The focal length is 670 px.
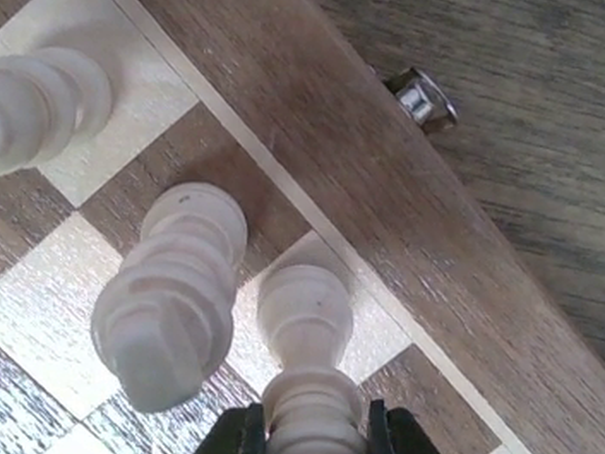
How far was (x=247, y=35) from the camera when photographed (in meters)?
0.113

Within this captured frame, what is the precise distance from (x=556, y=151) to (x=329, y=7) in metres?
0.059

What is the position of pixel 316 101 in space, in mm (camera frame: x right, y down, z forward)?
(2, -22, 117)

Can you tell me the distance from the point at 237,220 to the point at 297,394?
35 mm

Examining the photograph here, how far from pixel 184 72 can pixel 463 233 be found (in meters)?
0.059

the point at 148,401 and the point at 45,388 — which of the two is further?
the point at 45,388

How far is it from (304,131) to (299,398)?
0.159ft

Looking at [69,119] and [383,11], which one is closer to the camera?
[69,119]

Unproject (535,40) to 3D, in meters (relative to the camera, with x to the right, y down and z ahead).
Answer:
(0.050, -0.040, 0.141)

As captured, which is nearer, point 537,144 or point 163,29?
point 163,29

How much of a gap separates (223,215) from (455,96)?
62mm

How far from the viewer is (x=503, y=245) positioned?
0.127 meters

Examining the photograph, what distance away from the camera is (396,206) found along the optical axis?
123 millimetres

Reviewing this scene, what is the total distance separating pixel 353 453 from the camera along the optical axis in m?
0.085

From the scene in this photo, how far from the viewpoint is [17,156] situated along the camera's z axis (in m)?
0.080

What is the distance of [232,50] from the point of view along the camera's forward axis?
0.374 feet

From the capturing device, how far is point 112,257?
0.123 m

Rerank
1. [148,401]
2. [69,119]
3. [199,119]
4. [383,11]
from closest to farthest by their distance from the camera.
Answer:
[148,401], [69,119], [199,119], [383,11]

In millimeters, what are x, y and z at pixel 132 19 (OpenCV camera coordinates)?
(-29, -35, 111)

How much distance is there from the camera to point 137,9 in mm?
111

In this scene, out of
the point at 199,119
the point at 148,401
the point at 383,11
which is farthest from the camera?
the point at 383,11

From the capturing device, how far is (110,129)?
11.6cm

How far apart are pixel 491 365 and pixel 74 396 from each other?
82 millimetres
